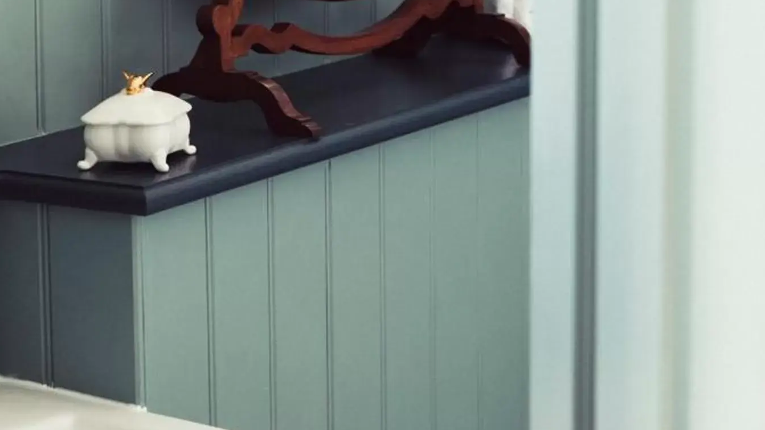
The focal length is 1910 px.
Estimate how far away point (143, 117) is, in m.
2.008
